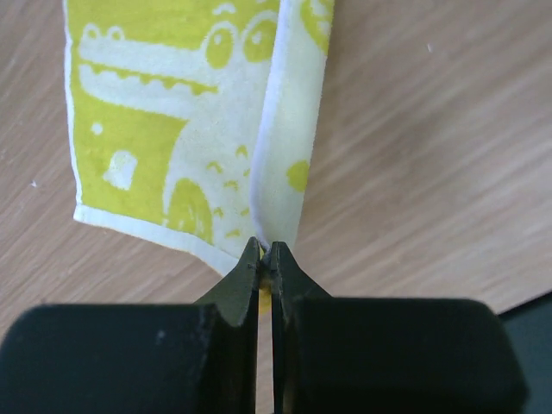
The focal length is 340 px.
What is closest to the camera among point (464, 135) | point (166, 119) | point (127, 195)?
point (464, 135)

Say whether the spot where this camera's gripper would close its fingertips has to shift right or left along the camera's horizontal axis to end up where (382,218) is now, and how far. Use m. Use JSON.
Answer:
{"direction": "right", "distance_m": 0.068}

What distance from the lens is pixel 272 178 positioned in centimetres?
15.6

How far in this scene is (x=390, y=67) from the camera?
19.0 cm

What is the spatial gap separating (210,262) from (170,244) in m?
0.036

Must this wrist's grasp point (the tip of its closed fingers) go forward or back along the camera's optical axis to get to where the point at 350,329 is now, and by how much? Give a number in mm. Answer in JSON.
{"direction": "back", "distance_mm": 117}

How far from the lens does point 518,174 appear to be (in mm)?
180

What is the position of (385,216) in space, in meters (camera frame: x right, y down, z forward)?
(0.066, 0.005, 0.205)

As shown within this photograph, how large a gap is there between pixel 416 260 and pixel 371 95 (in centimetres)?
10.2

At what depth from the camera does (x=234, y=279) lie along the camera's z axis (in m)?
0.100

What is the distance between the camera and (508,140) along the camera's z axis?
179 mm

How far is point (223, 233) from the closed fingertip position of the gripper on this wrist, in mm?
86

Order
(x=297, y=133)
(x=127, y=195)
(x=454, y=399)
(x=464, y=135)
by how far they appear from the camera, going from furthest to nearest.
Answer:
(x=127, y=195)
(x=464, y=135)
(x=297, y=133)
(x=454, y=399)

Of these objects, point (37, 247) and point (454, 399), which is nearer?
point (454, 399)

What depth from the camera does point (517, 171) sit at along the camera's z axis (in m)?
0.180

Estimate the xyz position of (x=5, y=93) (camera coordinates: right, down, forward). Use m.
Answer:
(-0.230, -0.098, 0.284)

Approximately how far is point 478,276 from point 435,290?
0.081 feet

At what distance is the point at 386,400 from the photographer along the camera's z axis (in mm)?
29

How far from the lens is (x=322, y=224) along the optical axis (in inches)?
8.60

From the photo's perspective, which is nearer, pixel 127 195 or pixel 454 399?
pixel 454 399

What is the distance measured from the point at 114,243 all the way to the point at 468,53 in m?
0.277

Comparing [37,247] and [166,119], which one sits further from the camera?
[37,247]

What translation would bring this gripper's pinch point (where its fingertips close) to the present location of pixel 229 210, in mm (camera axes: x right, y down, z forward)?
(-27, -17, 68)

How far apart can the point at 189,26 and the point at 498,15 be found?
0.584 feet

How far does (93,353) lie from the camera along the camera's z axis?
0.031 metres

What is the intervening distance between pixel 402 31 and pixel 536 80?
0.238 ft

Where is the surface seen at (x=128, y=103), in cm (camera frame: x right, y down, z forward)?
(-10.7, -7.7, 24.4)
